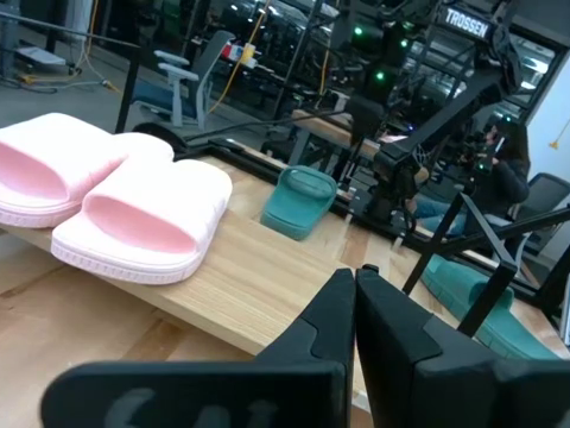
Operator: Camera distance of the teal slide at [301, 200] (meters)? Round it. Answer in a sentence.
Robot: From where the picture was taken, the teal slide at [301, 200] is about 0.62 meters away.
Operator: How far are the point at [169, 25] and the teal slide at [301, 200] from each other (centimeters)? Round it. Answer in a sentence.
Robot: The direct distance between the point at [169, 25] and the teal slide at [301, 200] works out to 390 centimeters.
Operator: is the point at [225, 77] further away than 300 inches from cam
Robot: no
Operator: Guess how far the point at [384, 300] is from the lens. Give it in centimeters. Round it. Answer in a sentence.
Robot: The point at [384, 300] sits 8 centimeters from the camera.
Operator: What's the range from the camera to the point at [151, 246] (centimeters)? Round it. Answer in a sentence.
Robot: From where the picture was taken, the point at [151, 246] is about 30 centimeters away.
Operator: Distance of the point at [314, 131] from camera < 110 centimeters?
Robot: no
